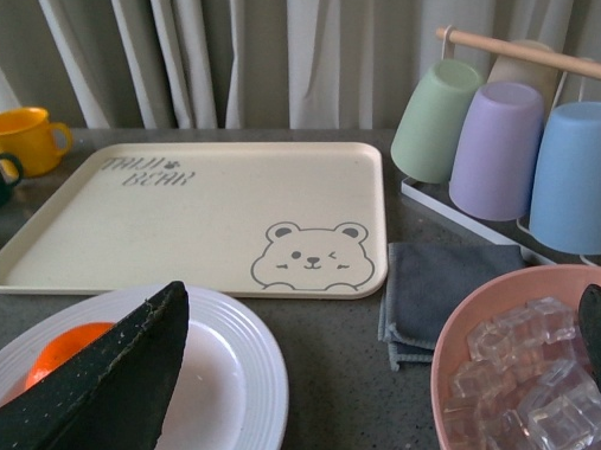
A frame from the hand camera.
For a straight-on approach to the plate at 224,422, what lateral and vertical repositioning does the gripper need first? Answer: left 8.9 centimeters / down 22.2 centimeters
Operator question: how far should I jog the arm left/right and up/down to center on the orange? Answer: left 18.7 centimeters / down 16.4 centimeters
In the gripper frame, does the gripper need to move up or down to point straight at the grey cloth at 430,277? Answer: down
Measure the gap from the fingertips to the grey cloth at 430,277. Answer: 32.1 centimeters
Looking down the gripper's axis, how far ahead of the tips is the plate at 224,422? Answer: 11.9 centimeters
